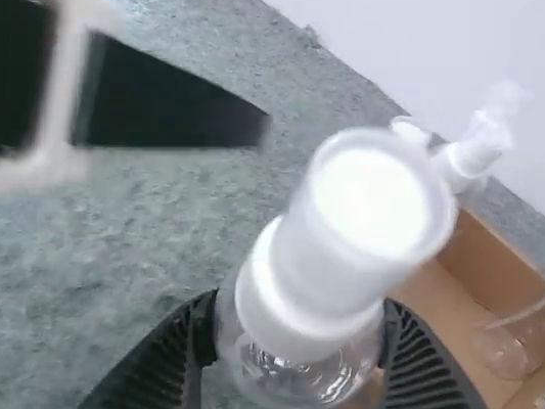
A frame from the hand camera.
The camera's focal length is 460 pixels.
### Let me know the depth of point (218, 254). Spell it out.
Thirty-two centimetres.

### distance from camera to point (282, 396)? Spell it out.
Eleven centimetres.

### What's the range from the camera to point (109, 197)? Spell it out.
Thirty-three centimetres.

